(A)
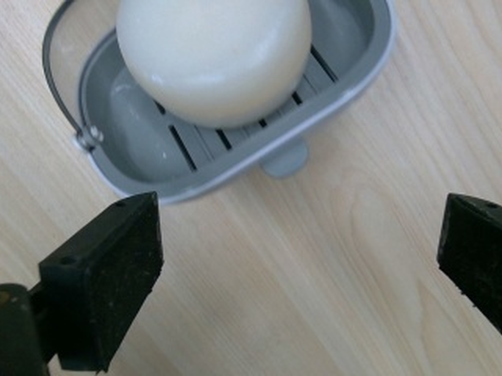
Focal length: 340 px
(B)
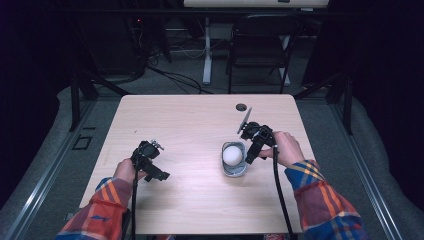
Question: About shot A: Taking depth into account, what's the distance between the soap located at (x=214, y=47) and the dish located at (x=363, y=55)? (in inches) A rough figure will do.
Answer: 3 inches

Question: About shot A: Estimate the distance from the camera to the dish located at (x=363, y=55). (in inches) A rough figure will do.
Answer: 7 inches

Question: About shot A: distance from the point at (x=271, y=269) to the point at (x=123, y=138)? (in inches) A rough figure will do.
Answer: 4 inches

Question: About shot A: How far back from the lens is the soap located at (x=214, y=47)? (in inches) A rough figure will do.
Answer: 5 inches

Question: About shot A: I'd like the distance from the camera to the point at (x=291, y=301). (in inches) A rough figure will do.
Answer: 8 inches

